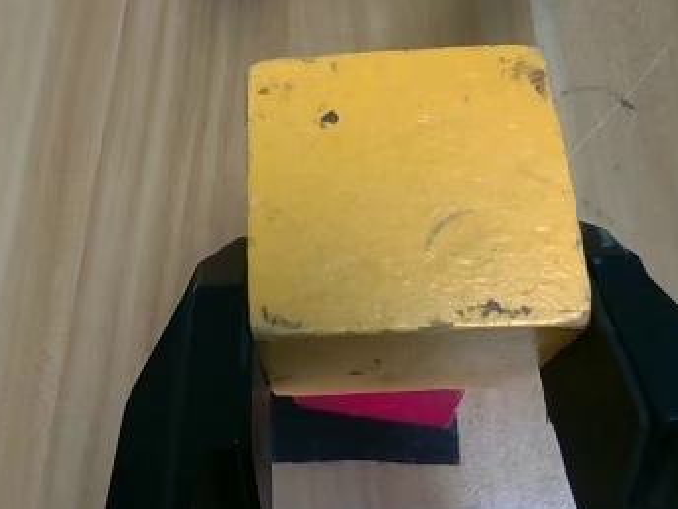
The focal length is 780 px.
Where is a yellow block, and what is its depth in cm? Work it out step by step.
Pixel: (416, 261)
Opposite edges: (249, 228), (574, 210)
Span in pixels = √((574 - 249)² + (228 - 210)²) = 325 px
True span ≈ 3.9 cm
Depth = focal length × true span / span in pixels = 780 × 3.9 / 325 = 9.4 cm
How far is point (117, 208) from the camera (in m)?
0.234
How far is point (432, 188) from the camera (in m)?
0.096
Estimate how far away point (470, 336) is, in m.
0.092
